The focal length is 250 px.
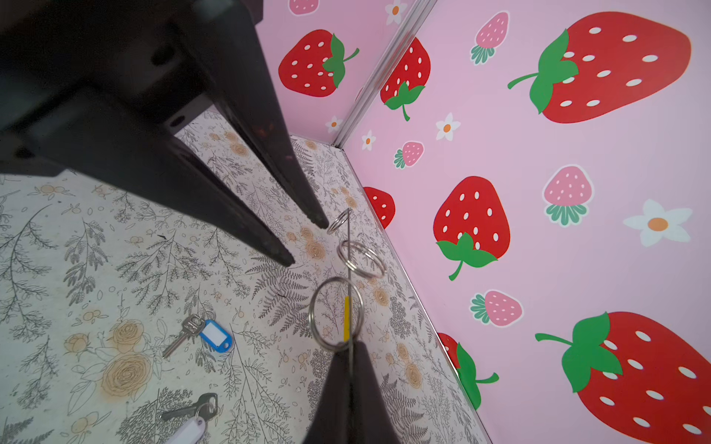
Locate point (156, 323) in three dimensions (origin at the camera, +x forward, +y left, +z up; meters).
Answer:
(0.302, 0.237, -0.122)

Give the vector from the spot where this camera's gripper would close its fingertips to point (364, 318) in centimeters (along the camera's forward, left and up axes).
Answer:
(39.0, -2.6, -13.5)

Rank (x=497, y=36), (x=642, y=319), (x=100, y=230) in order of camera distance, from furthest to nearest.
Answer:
1. (x=497, y=36)
2. (x=642, y=319)
3. (x=100, y=230)

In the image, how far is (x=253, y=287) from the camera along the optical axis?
397 mm

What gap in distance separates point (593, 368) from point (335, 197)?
58.1 cm

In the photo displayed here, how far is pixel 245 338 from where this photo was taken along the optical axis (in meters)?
0.348

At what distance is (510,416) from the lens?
48.3cm

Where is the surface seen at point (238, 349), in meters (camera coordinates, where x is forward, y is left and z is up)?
(0.335, 0.152, -0.168)

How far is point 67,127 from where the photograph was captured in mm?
64

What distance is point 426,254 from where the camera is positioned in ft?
2.092

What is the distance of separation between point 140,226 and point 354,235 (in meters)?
0.408

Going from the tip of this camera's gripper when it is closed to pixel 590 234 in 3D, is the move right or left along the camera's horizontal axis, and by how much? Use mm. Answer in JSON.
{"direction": "right", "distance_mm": 402}

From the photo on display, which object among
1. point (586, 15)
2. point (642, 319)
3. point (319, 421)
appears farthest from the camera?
point (586, 15)

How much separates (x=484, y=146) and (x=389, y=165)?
0.266 metres

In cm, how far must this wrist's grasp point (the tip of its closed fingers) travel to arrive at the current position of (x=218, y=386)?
29.6

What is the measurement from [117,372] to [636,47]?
812 millimetres

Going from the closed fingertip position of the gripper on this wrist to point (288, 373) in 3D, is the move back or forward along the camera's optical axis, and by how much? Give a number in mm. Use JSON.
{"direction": "forward", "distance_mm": 257}

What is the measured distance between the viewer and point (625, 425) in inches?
14.83

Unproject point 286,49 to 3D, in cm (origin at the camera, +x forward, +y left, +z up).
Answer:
(62.2, 16.1, 39.1)

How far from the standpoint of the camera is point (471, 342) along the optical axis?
0.544 meters

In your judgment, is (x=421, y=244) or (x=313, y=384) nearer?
(x=313, y=384)

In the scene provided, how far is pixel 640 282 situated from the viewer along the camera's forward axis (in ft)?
1.226

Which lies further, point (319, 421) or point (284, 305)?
point (284, 305)

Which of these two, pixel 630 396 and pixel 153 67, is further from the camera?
pixel 630 396

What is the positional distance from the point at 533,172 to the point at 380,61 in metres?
0.509

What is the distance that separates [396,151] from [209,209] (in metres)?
0.689

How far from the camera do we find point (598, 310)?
40.4 cm
